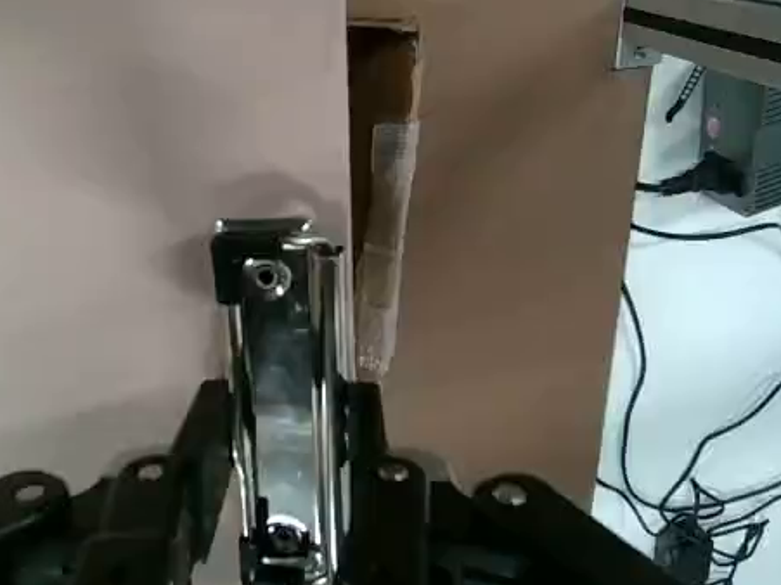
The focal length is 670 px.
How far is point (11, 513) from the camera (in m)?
0.098
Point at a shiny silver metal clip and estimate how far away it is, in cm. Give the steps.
Location: (277, 272)
Endpoints: (234, 409), (338, 399)
Apparent span = sqrt((338 - 234)^2 + (409 - 399)^2) = 104 px
Physical span ≈ 2.2 cm
Depth = focal length * physical span / apparent span = 670 * 2.2 / 104 = 14.2 cm
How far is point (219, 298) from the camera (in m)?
0.136
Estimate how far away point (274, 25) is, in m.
0.134
